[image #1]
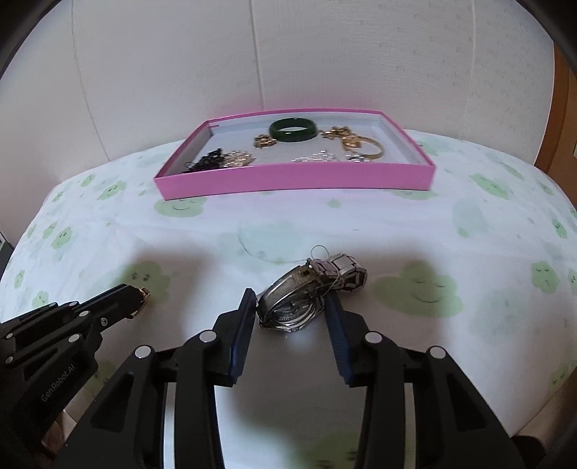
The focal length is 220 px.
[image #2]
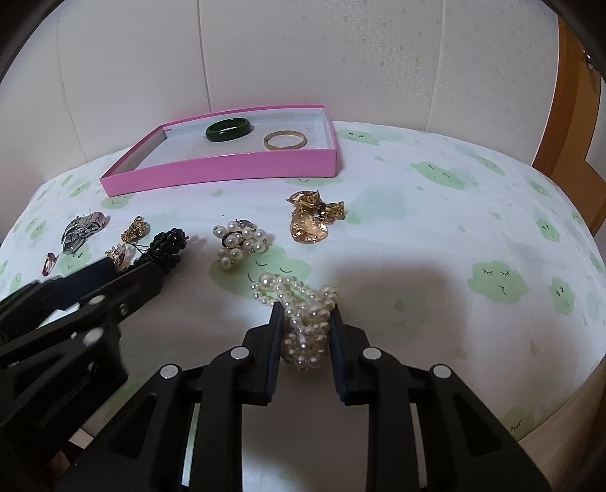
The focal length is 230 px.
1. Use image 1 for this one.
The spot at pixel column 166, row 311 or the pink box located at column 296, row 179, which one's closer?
The spot at pixel column 166, row 311.
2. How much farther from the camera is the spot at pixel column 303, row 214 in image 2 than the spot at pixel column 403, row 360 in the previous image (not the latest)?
0.106 m.
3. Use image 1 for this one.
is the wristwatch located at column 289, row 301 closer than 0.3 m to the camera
Yes.
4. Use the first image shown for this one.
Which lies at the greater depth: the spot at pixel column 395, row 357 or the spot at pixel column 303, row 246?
The spot at pixel column 303, row 246.
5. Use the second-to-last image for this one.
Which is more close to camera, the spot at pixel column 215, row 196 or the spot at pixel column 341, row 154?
The spot at pixel column 215, row 196.
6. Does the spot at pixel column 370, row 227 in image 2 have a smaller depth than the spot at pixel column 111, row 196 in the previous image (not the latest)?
Yes.
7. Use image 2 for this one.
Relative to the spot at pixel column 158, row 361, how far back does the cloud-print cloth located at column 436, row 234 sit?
0.061 m.
